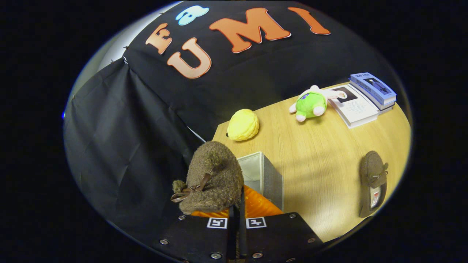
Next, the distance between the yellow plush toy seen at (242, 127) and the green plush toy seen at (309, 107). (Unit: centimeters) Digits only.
28.6
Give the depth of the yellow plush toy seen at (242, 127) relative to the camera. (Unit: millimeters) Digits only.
508
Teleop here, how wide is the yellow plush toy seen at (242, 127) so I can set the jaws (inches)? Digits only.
5.4
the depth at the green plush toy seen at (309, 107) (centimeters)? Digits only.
36.4
